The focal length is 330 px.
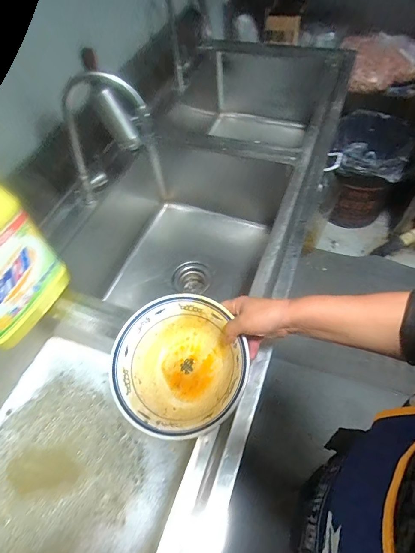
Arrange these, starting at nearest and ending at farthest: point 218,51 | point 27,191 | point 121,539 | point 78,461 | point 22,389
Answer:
point 121,539, point 78,461, point 22,389, point 27,191, point 218,51

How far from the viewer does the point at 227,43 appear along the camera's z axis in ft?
3.562

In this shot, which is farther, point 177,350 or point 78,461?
point 78,461

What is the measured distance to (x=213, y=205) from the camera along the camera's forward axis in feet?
3.331

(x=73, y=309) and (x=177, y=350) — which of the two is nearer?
(x=177, y=350)

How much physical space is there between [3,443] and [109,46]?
1095mm

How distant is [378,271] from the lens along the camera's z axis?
150.1cm

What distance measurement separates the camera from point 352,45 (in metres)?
1.313

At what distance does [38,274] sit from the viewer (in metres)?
0.556

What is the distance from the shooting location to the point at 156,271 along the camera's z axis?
98.1 centimetres

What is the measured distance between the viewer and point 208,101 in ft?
4.516

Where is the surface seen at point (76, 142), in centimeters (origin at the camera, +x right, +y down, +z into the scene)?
(-26.0, -26.6, 65.6)

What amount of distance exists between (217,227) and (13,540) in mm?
840

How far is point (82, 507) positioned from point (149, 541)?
0.420ft

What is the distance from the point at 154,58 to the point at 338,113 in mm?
833

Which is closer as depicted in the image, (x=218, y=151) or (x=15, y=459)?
(x=15, y=459)

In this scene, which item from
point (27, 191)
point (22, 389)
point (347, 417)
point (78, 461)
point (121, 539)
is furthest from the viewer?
point (347, 417)

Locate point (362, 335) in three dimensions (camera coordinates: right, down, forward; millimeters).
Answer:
(190, 72, 411)

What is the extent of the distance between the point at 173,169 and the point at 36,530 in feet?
2.769

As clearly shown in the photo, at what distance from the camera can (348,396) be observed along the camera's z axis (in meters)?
1.286

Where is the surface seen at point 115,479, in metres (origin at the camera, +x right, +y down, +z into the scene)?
(-0.163, 0.358, 0.594)

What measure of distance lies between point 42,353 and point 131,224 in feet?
1.495

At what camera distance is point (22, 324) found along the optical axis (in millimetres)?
580
